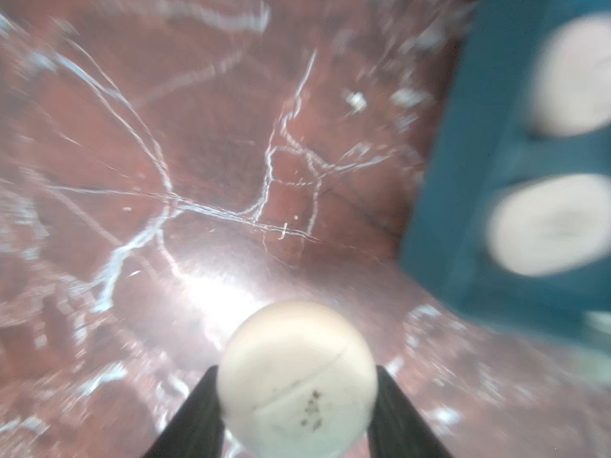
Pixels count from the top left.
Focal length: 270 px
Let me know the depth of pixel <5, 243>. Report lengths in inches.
6.1
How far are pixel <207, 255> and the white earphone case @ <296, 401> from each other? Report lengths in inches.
4.0
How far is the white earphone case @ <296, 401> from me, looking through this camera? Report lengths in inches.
3.0
